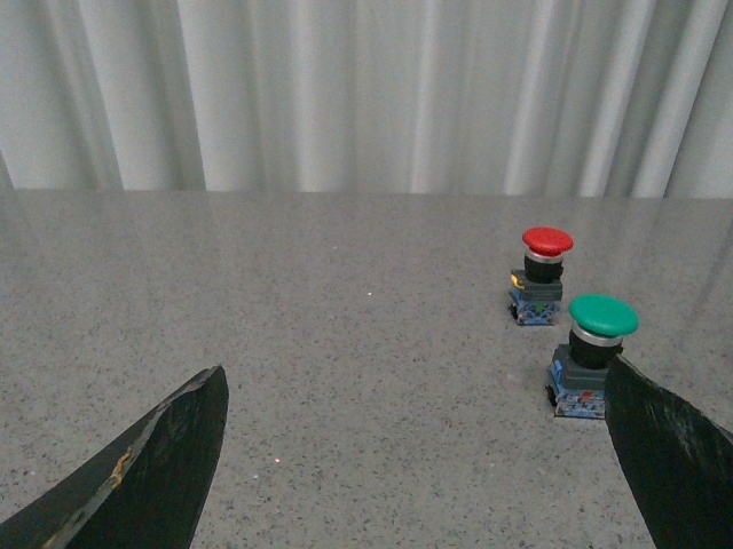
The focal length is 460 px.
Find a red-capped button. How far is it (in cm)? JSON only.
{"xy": [545, 240], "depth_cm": 34.9}
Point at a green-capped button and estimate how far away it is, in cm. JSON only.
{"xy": [604, 315], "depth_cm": 26.3}
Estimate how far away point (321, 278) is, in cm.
44.5
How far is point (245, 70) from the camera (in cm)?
60.2
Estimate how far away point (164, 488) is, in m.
0.074
